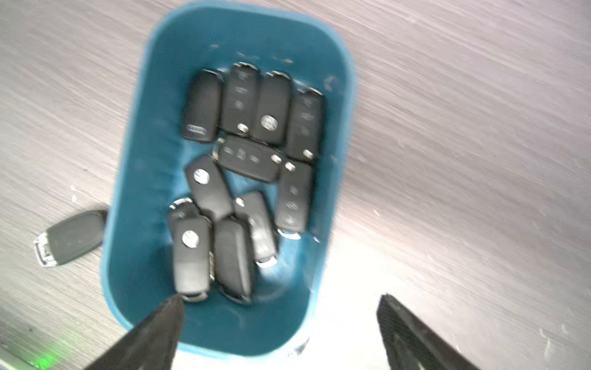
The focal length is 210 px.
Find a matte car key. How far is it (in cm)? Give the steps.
Pixel: (267, 131)
Edges: (265, 142), (281, 72)
Apparent size = √((281 − 265)² + (142 − 72)²) = 72 px
Real size ≈ 6.8 cm
Depth = focal length × real size / apparent size = 210 × 6.8 / 72 = 19.8 cm
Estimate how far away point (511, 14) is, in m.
0.21
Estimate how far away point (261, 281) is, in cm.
20.9
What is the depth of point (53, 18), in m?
0.24
